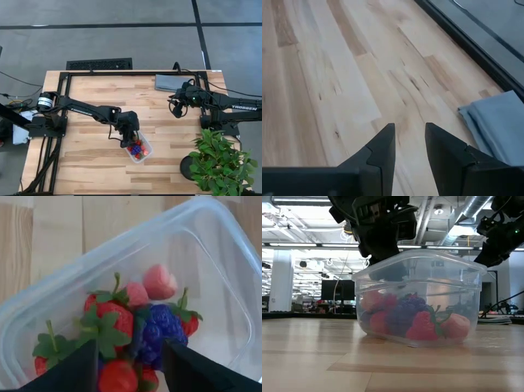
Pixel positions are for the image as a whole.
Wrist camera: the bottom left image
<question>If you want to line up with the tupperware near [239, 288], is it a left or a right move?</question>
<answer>Right.</answer>
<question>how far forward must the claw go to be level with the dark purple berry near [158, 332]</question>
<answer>Roughly 4.1 cm.</answer>
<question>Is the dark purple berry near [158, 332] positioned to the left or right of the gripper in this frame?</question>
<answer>Right.</answer>
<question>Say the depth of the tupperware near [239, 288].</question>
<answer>Roughly 25.7 cm.</answer>
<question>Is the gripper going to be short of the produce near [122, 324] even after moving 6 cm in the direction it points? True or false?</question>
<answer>False.</answer>
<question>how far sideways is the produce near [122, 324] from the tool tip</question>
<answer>Left: 0.1 cm.</answer>
